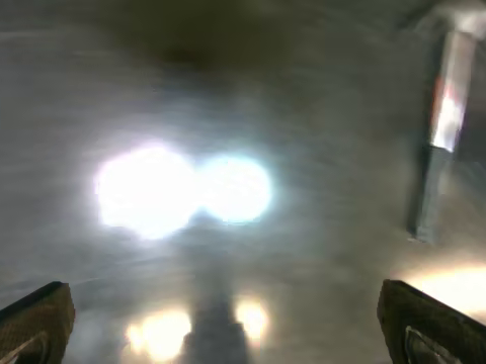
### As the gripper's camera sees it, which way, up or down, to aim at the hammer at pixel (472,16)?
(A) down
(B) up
B

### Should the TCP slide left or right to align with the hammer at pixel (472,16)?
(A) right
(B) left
A

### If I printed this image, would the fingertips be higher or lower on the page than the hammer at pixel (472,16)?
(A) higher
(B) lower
B

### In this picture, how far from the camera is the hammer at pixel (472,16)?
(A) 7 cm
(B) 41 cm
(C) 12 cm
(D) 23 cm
D

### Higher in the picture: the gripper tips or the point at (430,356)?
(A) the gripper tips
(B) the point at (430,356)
A

